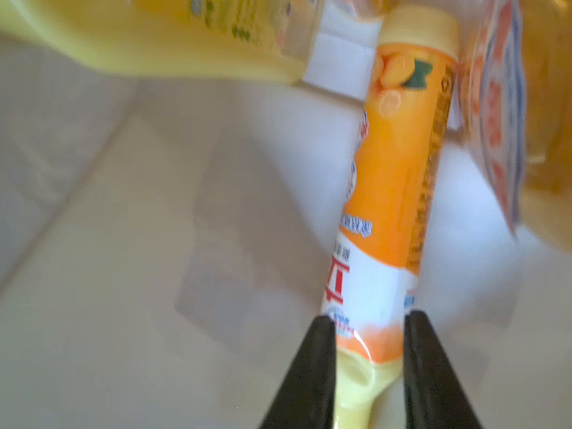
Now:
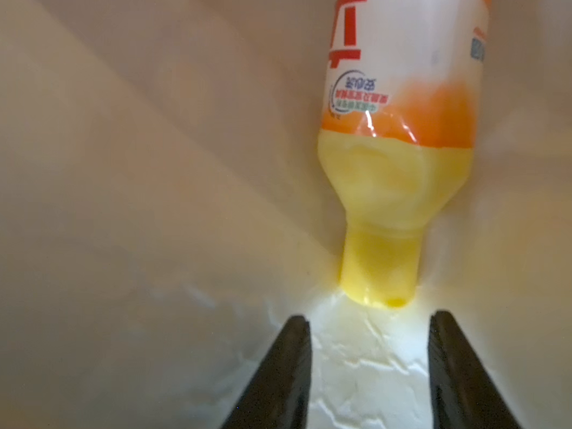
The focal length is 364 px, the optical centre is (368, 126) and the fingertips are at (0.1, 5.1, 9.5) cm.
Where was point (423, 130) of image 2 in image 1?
[373, 352]
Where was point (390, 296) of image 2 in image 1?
out of view
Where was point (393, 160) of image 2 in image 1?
[357, 364]
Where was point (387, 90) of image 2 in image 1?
[355, 326]
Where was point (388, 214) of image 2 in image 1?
[352, 395]
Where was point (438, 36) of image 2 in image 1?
[384, 301]
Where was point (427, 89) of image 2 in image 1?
[377, 329]
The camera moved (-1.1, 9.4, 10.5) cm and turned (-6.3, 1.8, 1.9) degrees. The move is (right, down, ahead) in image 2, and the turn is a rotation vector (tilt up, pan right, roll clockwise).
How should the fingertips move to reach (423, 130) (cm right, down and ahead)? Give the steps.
In image 1: (373, 352)
Lens distortion: small, but non-square pixels can throw off triangulation
Estimated depth ≈ 10.5 cm
Right of the camera = (x - centre x) · depth / focal length = (423 - 368) · 10.5 / 364 = 1.6 cm
Down from the camera = (y - centre y) · depth / focal length = (130 - 126) · 10.5 / 364 = 0.1 cm
From the fingertips = (right, down, depth) - fingertips = (1.6, 0.1, 10.5) - (0.1, 5.1, 9.5) = (1.5, -5.0, 1.0) cm
Between the fingers? no
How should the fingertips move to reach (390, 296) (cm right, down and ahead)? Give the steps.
In image 1: out of view, so can't triangulate
Estimated depth ≈ 12.4 cm
Right of the camera ≈ 0.8 cm
Down from the camera ≈ 5.4 cm
From the fingertips = (right, down, depth) - fingertips = (0.8, 5.4, 12.4) - (0.1, 5.1, 9.5) = (0.7, 0.3, 2.9) cm
Between the fingers? no
